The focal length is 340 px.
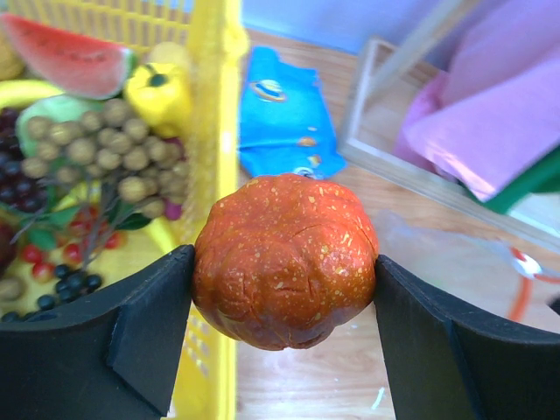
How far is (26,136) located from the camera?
356mm

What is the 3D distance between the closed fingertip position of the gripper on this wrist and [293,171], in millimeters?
380

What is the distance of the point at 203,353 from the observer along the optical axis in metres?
0.260

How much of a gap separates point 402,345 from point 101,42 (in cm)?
40.8

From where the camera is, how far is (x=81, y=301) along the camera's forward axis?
0.085 meters

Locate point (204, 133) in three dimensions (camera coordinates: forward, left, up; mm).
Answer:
(330, 78, 77)

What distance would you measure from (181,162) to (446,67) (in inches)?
21.25

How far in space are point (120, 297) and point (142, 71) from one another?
1.152 ft

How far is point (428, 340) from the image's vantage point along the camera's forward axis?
8.6 centimetres

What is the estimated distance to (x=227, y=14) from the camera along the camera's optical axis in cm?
28.6

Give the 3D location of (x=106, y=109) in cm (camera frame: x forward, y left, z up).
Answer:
(33.6, 17.8, 10.2)

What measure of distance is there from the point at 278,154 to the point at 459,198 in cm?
32.7

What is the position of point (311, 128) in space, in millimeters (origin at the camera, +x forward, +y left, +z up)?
(551, -43, 137)

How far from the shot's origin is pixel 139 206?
0.391 m

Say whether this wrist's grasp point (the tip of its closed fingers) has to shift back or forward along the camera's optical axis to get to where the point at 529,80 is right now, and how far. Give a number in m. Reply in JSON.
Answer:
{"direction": "forward", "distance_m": 0.145}

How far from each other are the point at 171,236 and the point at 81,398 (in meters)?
0.374

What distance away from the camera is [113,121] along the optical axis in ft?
1.107

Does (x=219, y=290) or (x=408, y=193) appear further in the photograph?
(x=408, y=193)

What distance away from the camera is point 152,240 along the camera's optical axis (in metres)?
0.439

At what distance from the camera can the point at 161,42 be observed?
0.425 metres

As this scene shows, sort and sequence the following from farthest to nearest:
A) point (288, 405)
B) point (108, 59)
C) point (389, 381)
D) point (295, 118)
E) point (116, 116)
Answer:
point (295, 118), point (288, 405), point (108, 59), point (116, 116), point (389, 381)

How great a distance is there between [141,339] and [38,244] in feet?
1.214

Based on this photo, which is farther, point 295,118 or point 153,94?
point 295,118

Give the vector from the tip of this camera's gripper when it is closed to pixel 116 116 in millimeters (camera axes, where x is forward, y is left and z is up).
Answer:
(186, 166, 114)

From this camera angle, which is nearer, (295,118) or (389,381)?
(389,381)

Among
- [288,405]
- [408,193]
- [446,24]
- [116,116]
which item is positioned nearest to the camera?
[116,116]

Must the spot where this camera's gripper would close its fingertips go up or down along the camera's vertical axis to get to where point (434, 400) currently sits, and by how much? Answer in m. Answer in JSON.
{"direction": "down", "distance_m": 0.027}
